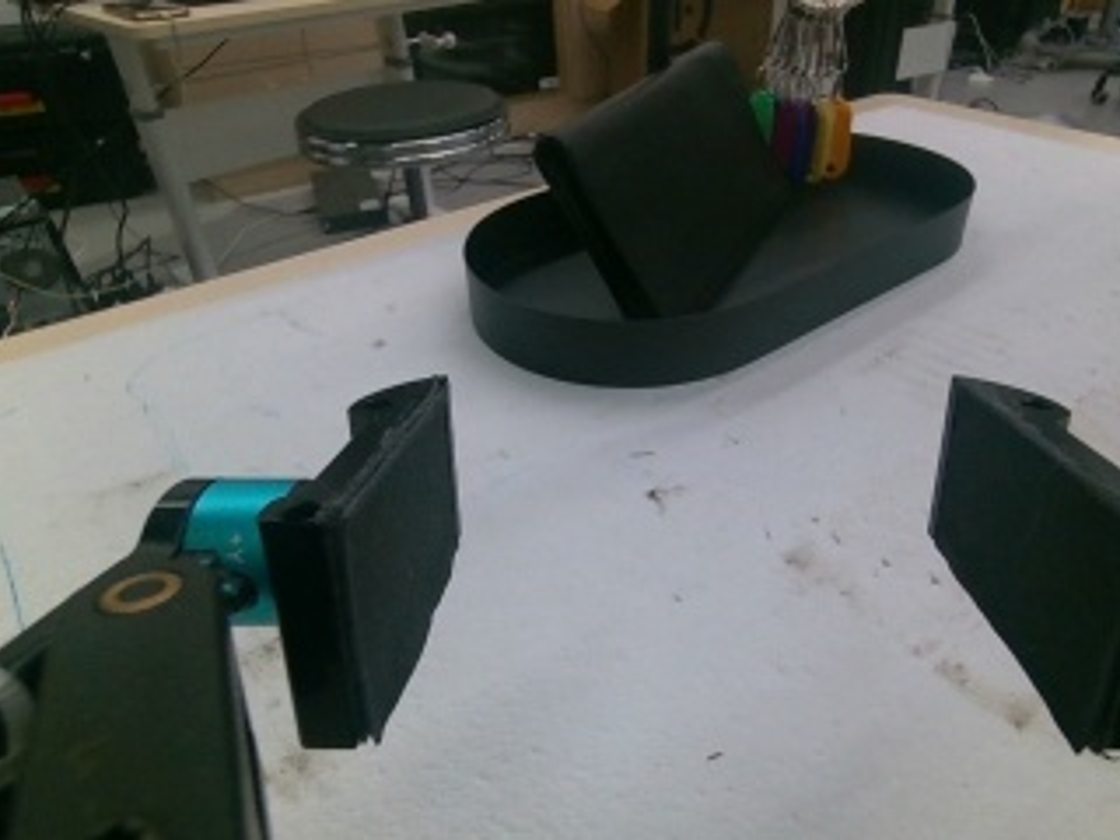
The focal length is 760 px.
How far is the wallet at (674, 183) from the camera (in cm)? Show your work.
Actual size ≈ 10.0 cm
Edge pixels: (623, 92), (731, 284)
Apparent size = √((731 - 623)² + (284 - 92)²) = 220 px
Depth = focal length · actual size / apparent size = 760 · 10.0 / 220 = 34.5 cm
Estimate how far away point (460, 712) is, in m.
0.189
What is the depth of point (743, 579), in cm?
22.2
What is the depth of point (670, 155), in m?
0.344
